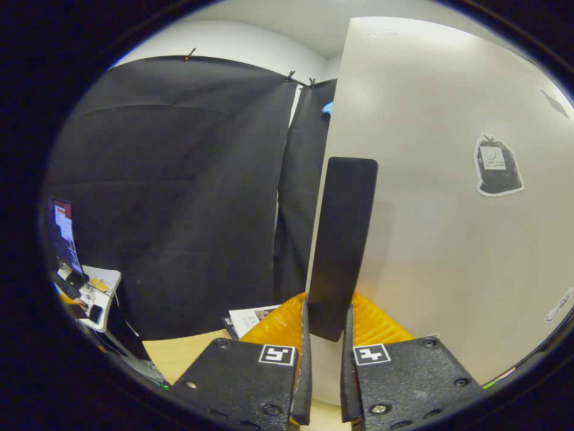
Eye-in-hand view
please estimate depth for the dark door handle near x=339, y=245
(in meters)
Roughly 0.114 meters.
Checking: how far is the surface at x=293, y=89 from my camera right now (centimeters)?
Its depth is about 95.1 centimeters.
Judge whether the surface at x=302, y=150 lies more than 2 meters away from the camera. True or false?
false
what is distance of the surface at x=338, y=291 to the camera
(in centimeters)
Around 11.3 centimeters.
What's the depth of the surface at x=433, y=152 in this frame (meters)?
About 0.114 meters from the camera.
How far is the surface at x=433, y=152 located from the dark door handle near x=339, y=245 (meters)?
Close to 0.115 meters.
